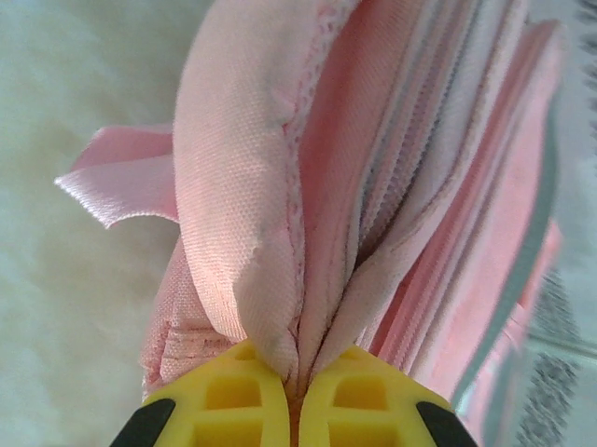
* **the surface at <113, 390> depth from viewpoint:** 22.9 centimeters
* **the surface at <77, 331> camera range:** 21.3 centimeters
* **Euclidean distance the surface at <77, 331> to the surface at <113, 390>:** 4.7 centimeters
